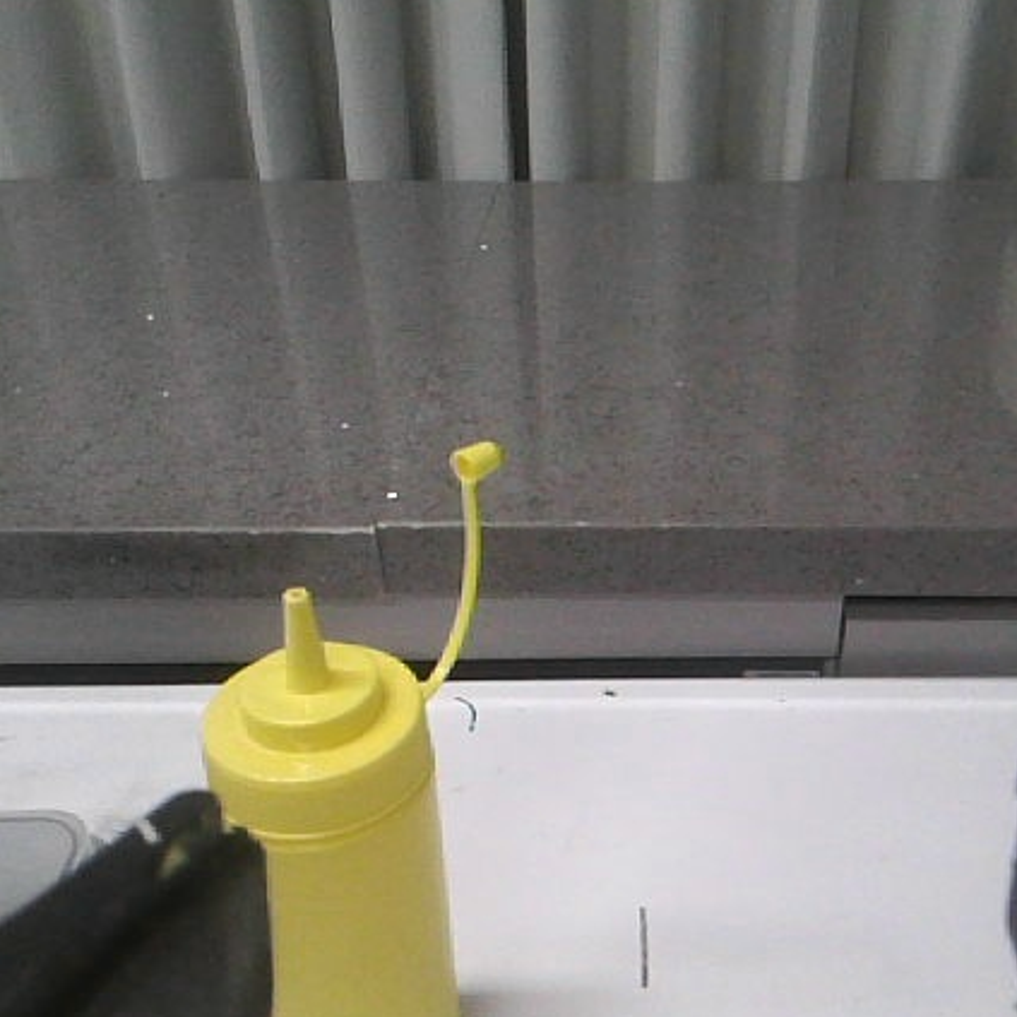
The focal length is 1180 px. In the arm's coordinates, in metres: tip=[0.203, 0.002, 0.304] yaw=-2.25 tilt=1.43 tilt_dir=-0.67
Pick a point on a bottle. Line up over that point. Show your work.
Bottle: pixel (316, 744)
Spot straight below the gripper: below the picture
Offset right in the picture ≈ -0.086 m
Offset up in the picture ≈ 0.161 m
Picture right, in the arm's axes = (cos(yaw), sin(yaw)) = (cos(-2.25), sin(-2.25)) = (-0.628, -0.778)
Picture up, in the arm's axes = (-sin(yaw), cos(yaw)) = (0.778, -0.628)
Move = offset right × picture right + offset up × picture up = -0.086 × (-0.628, -0.778) + 0.161 × (0.778, -0.628) = (0.179, -0.034) m
Goal = tip + move = (0.203, 0.002) + (0.179, -0.034) = (0.382, -0.032) m
Distance to move = √(0.179² + (-0.034)²) = 0.182 m
Lined up before the move (within 0.02 m)? 0.182 ≥ 0.02, so no
